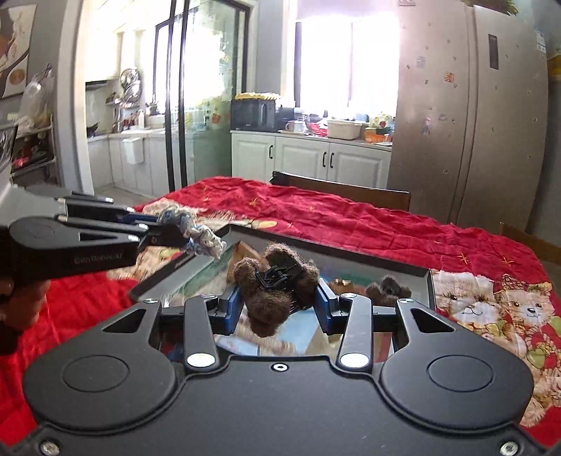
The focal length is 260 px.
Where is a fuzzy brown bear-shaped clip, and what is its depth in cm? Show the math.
Position in the image: (275, 292)
Endpoints: (245, 303), (315, 266)
Apparent size = √((315 - 245)² + (303 - 266)²) = 79 px
Actual size ≈ 4.1 cm
Depth = focal length × actual size / apparent size = 260 × 4.1 / 79 = 13.5 cm
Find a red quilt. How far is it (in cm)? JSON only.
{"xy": [79, 303], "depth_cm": 27.0}
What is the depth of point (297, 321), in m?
0.280
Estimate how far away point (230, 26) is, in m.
1.951
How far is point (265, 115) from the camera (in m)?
1.999
